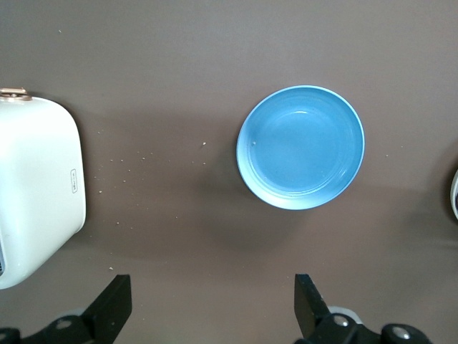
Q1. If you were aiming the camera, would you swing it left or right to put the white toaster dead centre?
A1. left

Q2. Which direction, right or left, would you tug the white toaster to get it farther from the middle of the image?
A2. left

